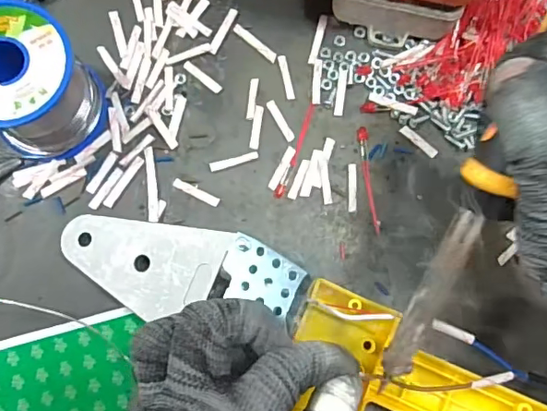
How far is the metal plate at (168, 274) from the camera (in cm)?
28.1
